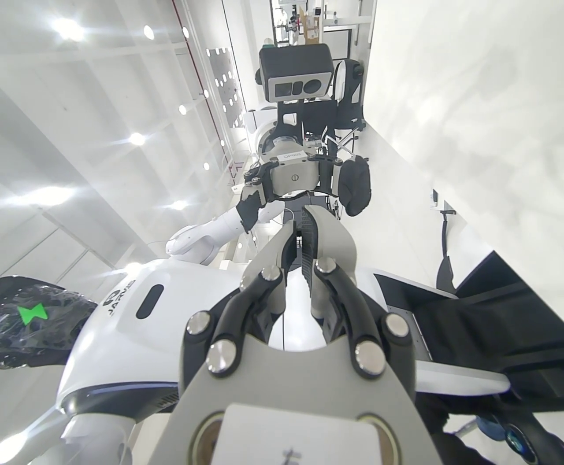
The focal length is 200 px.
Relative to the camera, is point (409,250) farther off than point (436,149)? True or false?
true
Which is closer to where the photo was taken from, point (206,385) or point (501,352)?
point (206,385)
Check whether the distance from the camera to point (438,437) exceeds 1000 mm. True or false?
false
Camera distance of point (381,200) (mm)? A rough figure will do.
2232 mm
